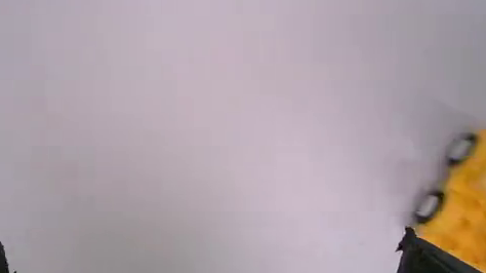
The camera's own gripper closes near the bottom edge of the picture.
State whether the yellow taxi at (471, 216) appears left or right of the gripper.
right
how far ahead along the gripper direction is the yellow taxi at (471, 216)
0.140 meters
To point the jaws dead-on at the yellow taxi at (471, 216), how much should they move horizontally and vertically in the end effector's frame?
right 0.180 meters; down 0.104 meters
